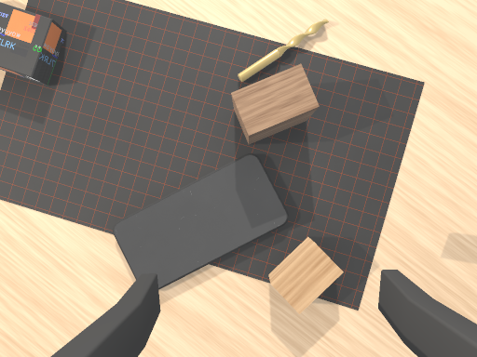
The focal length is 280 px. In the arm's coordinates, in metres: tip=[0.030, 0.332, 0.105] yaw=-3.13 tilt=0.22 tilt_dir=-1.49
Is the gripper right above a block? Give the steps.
Block: pixel (304, 275)
Where the gripper would land: (258, 237)
Offset right in the picture ~ 0.035 m
Offset up in the picture ~ -0.026 m
Picture right, in the arm's axes = (cos(yaw), sin(yaw)) = (cos(-3.13), sin(-3.13)) = (-1.000, -0.012)
Picture up, in the arm's axes = (-sin(yaw), cos(yaw)) = (0.012, -1.000)
Move = offset right * picture right + offset up * picture up = 0.035 * (-1.000, -0.012) + (-0.026) * (0.012, -1.000) = (-0.035, 0.026) m
Goal = tip + move = (0.030, 0.332) + (-0.035, 0.026) = (-0.005, 0.358) m
Distance to move = sqrt((-0.035)**2 + 0.026**2) = 0.044 m
Lined up (within 0.02 m)? 0.044 >= 0.02, so no
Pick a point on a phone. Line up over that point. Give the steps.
Phone: pixel (201, 221)
Where the gripper would land: (258, 237)
Offset right in the picture ~ -0.049 m
Offset up in the picture ~ 0.017 m
Picture right, in the arm's axes = (cos(yaw), sin(yaw)) = (cos(-3.13), sin(-3.13)) = (-1.000, -0.012)
Picture up, in the arm's axes = (-sin(yaw), cos(yaw)) = (0.012, -1.000)
Move = offset right * picture right + offset up * picture up = -0.049 * (-1.000, -0.012) + 0.017 * (0.012, -1.000) = (0.049, -0.016) m
Goal = tip + move = (0.030, 0.332) + (0.049, -0.016) = (0.079, 0.316) m
Distance to move = sqrt(0.049**2 + (-0.016)**2) = 0.052 m
Lined up before moving (within 0.02 m)? 0.052 >= 0.02, so no
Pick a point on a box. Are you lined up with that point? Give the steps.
Box: pixel (29, 44)
Where the gripper would land: (258, 237)
Offset right in the picture ~ -0.190 m
Offset up in the picture ~ 0.171 m
Picture right, in the arm's axes = (cos(yaw), sin(yaw)) = (cos(-3.13), sin(-3.13)) = (-1.000, -0.012)
Picture up, in the arm's axes = (-sin(yaw), cos(yaw)) = (0.012, -1.000)
Move = offset right * picture right + offset up * picture up = -0.190 * (-1.000, -0.012) + 0.171 * (0.012, -1.000) = (0.192, -0.169) m
Goal = tip + move = (0.030, 0.332) + (0.192, -0.169) = (0.222, 0.163) m
Distance to move = sqrt(0.192**2 + (-0.169)**2) = 0.256 m
Lined up (within 0.02 m)? 0.256 >= 0.02, so no
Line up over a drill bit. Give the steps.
Drill bit: pixel (279, 51)
Where the gripper would land: (258, 237)
Offset right in the picture ~ 0.023 m
Offset up in the picture ~ 0.163 m
Picture right, in the arm's axes = (cos(yaw), sin(yaw)) = (cos(-3.13), sin(-3.13)) = (-1.000, -0.012)
Picture up, in the arm's axes = (-sin(yaw), cos(yaw)) = (0.012, -1.000)
Move = offset right * picture right + offset up * picture up = 0.023 * (-1.000, -0.012) + 0.163 * (0.012, -1.000) = (-0.021, -0.163) m
Goal = tip + move = (0.030, 0.332) + (-0.021, -0.163) = (0.009, 0.169) m
Distance to move = sqrt((-0.021)**2 + (-0.163)**2) = 0.164 m
Lined up before moving (within 0.02 m)? 0.164 >= 0.02, so no
